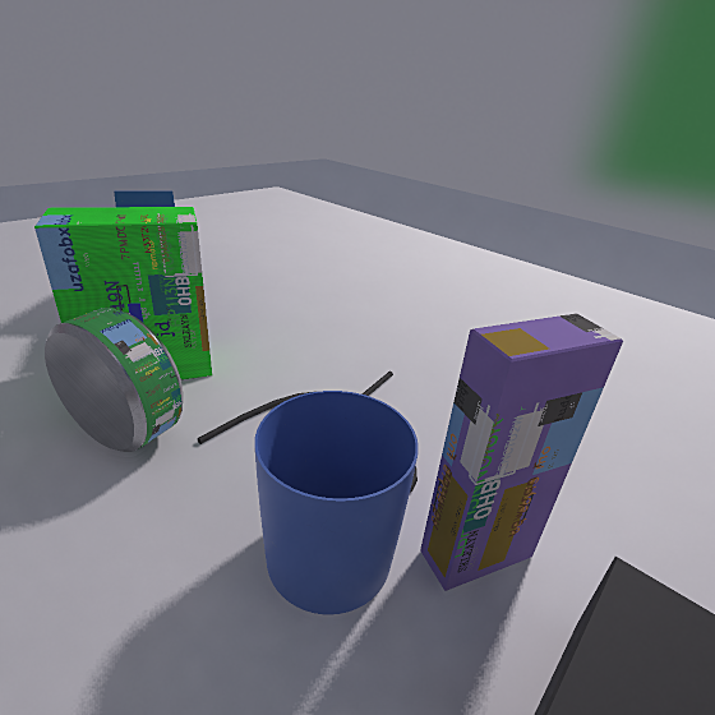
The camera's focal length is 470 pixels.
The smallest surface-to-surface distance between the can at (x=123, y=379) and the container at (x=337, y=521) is 8.3 centimetres.
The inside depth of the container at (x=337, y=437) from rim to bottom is 7.6 centimetres.
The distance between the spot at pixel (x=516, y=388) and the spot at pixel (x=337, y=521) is 8.3 centimetres.
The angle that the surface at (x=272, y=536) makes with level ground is 87°.
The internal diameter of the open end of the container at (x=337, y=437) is 6.8 centimetres.
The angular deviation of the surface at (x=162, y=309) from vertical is 0°.
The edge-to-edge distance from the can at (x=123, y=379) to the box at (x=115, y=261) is 1.5 centimetres.
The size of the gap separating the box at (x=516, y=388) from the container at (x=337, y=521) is 1.3 centimetres.
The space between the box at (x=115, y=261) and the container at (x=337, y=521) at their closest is 14.9 centimetres.
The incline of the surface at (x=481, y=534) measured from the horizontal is 90°.
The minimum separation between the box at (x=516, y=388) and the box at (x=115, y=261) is 21.1 centimetres.
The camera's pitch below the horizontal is 31°.
